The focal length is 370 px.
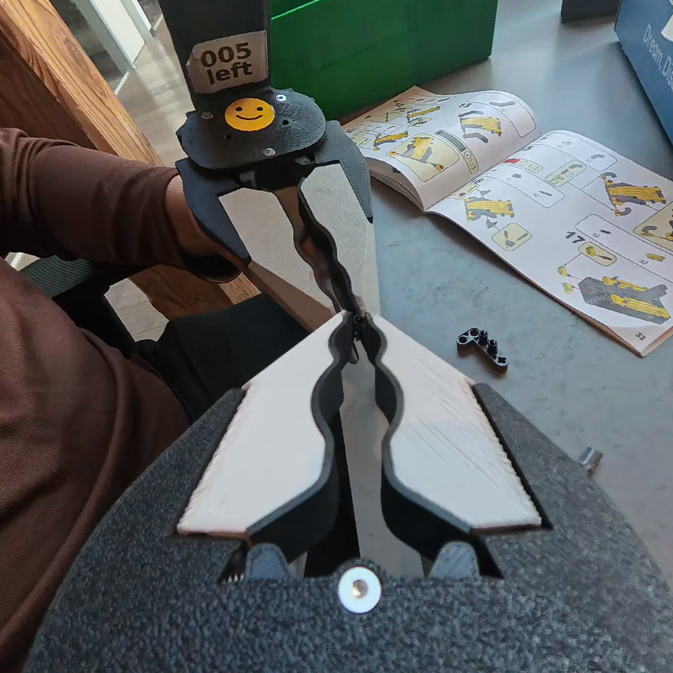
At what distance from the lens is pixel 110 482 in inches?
10.08

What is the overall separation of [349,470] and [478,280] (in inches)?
5.87

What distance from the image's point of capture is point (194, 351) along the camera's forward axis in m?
0.427

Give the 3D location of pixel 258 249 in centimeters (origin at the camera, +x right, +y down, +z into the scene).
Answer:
(-3.3, -3.8, 17.1)

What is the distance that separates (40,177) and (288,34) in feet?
0.840

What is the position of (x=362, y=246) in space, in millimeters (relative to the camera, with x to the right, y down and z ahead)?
(13, -41, 171)

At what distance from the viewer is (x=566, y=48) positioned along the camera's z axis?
1.250 feet

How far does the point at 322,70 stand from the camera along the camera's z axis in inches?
15.44

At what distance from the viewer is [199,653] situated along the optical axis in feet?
0.147

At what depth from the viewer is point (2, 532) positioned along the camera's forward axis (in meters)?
0.212

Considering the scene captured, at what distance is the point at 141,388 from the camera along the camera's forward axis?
332 millimetres

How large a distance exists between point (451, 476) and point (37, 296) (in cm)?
37.3

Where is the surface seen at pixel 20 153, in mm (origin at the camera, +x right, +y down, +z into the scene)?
(-270, -157, 351)

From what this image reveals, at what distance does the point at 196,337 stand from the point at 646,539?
42.5 centimetres

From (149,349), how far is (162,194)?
21.5 centimetres

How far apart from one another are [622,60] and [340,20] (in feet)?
0.876

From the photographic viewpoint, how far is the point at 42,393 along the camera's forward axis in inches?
10.20

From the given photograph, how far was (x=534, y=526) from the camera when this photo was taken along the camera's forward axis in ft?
0.198

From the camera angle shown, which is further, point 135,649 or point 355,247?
point 355,247
